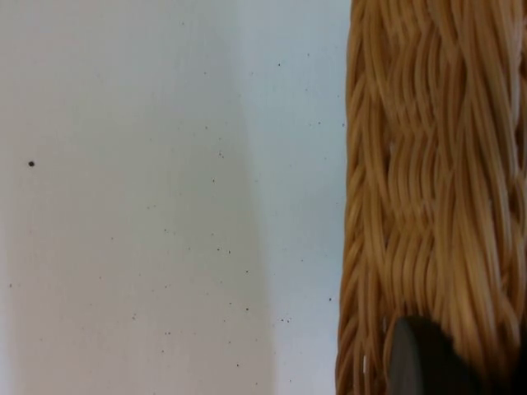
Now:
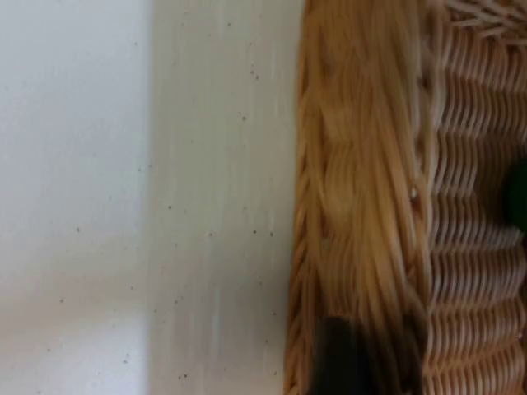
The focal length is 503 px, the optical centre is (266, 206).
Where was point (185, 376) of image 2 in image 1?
[169, 334]
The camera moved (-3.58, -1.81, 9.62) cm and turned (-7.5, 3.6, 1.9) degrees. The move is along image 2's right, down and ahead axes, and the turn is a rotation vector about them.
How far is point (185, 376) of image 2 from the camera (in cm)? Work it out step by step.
In image 1: (169, 334)
Lens distortion: small
Corrected for the turn = (169, 334) rotated by (7.5, -3.6, -1.9) degrees = (142, 271)
Disparity in y = 271 − 376 = -105 px
Pixels from centre = 271 − 206 = 65 px
Depth = (focal length × move down − pixels from centre × move ahead) / disparity = (503 × (-1.81) − 65 × 9.62) / (-105) = (-910.43 − 625.3) / (-105) = -1535.73 / (-105) = 14.6 cm
